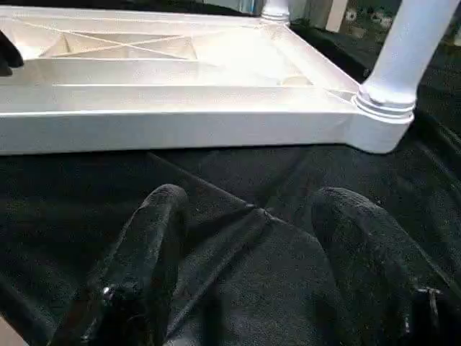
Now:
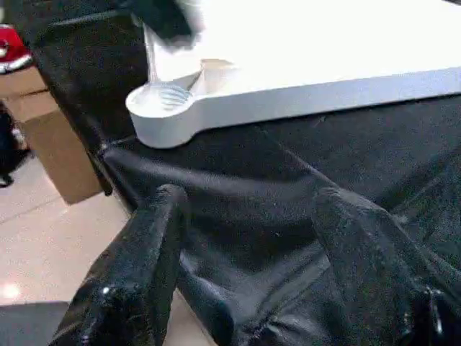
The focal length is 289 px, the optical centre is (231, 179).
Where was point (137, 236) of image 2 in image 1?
on the gripper
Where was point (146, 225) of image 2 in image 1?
on the gripper
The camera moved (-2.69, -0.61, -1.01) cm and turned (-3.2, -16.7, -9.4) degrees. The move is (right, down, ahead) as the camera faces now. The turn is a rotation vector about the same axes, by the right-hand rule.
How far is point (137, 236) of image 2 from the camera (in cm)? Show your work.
Same point in image 1: it moves with the camera, so can't triangulate
Depth ≈ 7.3 cm
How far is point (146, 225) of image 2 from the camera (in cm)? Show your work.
Same point in image 1: it moves with the camera, so can't triangulate
Depth ≈ 7.6 cm
